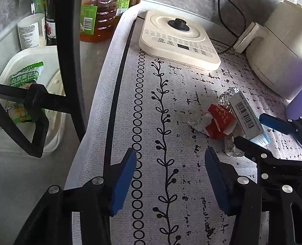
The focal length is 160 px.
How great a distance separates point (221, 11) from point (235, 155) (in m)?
0.428

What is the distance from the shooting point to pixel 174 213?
0.145m

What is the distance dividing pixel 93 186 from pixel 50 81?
0.530ft

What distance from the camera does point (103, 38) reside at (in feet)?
0.865

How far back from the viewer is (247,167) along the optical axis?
0.194 metres

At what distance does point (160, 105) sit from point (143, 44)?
0.394 ft

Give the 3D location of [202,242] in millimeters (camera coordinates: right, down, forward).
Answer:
(51, 133, 129)

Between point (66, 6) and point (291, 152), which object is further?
point (291, 152)

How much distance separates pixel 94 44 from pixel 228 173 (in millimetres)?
292

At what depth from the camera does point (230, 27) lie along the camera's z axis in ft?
1.296

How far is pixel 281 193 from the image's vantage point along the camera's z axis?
56 mm

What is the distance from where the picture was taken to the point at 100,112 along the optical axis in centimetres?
18.6

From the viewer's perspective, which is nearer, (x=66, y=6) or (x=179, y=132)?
(x=66, y=6)

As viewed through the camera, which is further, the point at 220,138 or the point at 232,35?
the point at 232,35

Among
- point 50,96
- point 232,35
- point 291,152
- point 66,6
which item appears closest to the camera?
point 66,6

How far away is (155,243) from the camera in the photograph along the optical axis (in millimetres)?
123

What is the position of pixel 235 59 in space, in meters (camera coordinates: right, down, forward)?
(0.240, -0.180, 0.380)

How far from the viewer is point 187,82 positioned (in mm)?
261

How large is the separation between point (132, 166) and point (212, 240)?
13.0 centimetres

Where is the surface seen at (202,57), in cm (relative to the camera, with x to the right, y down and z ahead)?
(9.6, -12.4, 27.0)

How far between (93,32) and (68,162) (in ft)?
0.744

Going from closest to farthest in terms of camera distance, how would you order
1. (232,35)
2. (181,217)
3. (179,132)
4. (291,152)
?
(181,217) → (179,132) → (291,152) → (232,35)

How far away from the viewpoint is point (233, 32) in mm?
405
